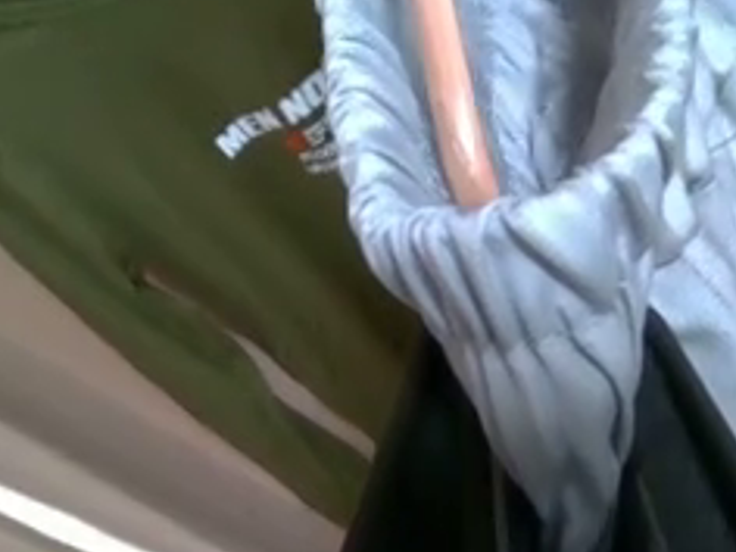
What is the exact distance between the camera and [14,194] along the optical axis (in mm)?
533

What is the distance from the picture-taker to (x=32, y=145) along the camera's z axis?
53.1cm

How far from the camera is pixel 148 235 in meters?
0.551

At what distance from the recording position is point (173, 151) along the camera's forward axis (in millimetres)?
541

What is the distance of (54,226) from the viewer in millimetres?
538

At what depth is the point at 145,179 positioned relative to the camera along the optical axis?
0.540m

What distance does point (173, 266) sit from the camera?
1.841ft
